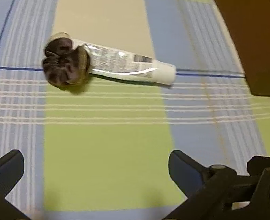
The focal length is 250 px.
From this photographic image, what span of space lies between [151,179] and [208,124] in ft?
0.36

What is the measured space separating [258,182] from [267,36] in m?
0.31

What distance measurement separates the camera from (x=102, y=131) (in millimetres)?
283

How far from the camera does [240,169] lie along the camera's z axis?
303 millimetres

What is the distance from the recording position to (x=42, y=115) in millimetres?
274

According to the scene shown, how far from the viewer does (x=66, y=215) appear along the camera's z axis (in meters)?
0.23

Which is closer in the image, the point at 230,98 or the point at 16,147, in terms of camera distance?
the point at 16,147

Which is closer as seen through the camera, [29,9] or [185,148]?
[185,148]

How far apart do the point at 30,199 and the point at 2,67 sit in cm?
16.8

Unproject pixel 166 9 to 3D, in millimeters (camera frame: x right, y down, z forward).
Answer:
(58, -169, 415)

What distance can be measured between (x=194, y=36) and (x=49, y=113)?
0.859 feet

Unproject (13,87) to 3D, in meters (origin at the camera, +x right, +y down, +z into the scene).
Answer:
(-0.143, -0.026, 0.279)

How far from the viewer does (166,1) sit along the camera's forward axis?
1.402 feet

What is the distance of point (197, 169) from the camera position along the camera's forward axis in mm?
116

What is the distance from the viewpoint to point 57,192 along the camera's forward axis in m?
0.24

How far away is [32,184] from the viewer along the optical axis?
234 millimetres

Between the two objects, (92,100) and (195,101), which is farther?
(195,101)
